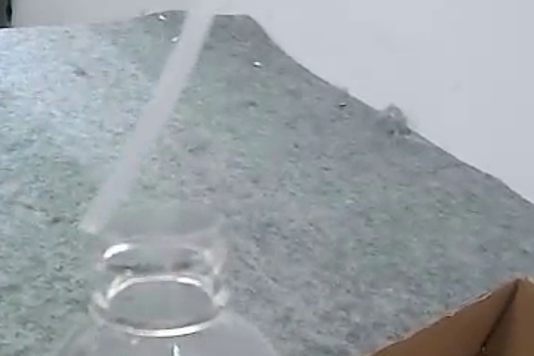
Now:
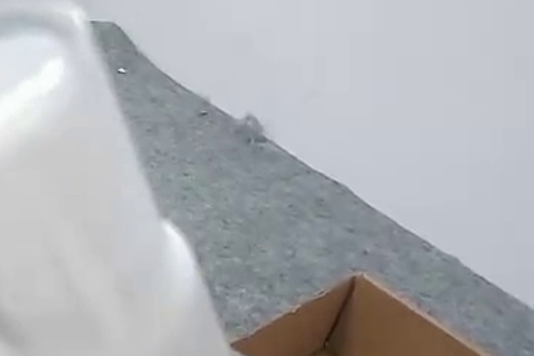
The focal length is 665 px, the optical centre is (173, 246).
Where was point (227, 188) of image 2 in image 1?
[368, 182]
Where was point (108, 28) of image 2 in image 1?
[242, 21]
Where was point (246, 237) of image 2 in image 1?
[390, 234]
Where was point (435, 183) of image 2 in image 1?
out of view
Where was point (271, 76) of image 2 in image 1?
[416, 63]
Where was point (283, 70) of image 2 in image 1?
[430, 57]
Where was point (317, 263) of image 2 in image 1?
[469, 262]
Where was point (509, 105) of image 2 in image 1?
out of view
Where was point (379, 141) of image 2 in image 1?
out of view
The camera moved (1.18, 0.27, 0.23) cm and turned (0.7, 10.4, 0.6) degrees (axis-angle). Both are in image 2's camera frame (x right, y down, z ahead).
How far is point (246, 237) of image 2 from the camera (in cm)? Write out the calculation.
In image 1: (390, 234)
Lens distortion: small
With the camera's turn undone = (390, 234) rotated by (-0.7, -10.4, -0.6) degrees = (262, 241)
Disparity in x = 262 - 246 = 16 px
Pixels from centre = 262 - 173 = 89 px
Depth = (focal length * move right - pixels from centre * move ahead) / disparity = (665 * 1.18 - 89 * 0.23) / 16 = (784.7 - 20.47) / 16 = 764.23 / 16 = 47.8 cm
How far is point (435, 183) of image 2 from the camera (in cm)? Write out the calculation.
In image 1: out of view, so can't triangulate
Estimated depth ≈ 52.1 cm
